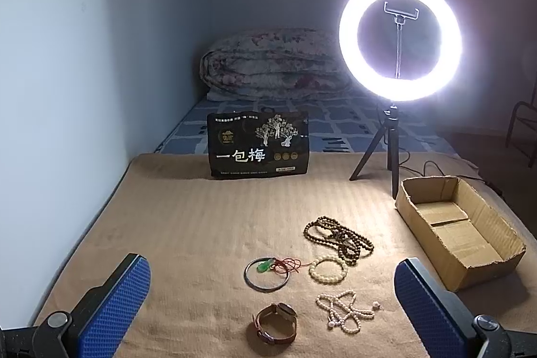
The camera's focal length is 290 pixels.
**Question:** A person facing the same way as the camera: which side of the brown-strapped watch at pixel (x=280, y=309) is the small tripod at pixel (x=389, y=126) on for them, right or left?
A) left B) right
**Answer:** B

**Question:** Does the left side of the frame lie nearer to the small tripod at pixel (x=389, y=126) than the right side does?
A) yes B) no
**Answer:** B

